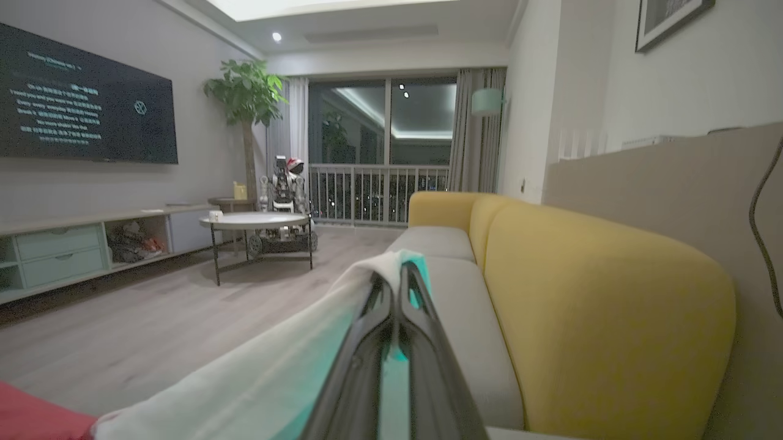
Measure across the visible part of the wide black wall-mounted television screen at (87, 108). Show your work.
Real size ≈ 66.0 cm
Edge pixels: (85, 159), (91, 53)
Size in the image = sqrt((91 - 85)^2 + (159 - 53)^2) = 106 px
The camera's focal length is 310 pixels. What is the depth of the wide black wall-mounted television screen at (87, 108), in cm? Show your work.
Distance = focal length * real size / size in the image = 310 * 66.0 / 106 = 193.0 cm
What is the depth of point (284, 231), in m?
2.884
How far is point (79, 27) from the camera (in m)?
1.742
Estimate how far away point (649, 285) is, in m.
0.480
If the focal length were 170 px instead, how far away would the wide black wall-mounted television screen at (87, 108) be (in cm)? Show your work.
Distance = focal length * real size / size in the image = 170 * 66.0 / 106 = 105.8 cm
